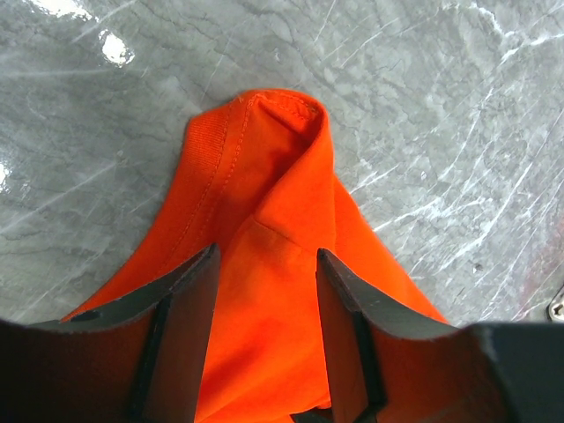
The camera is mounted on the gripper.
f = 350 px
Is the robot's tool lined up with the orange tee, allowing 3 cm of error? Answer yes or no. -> yes
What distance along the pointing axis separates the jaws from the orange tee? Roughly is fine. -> 5 cm
